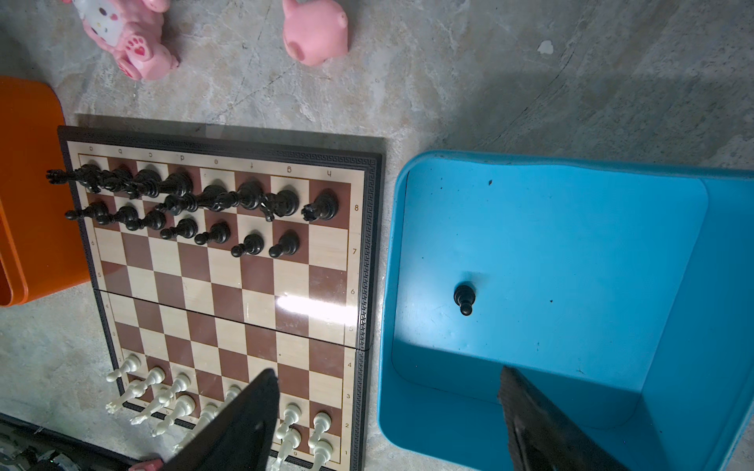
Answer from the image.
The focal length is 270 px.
If the pink pig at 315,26 were slid left in the camera's view with the gripper held still, would the two get closer? Answer: no
After spinning the image a half circle, would the blue tray at 603,256 lie left or right of centre? Answer: left
A hand reaching in from which edge of the photo is more likely to knock the board at 213,316, left or right? Answer: left
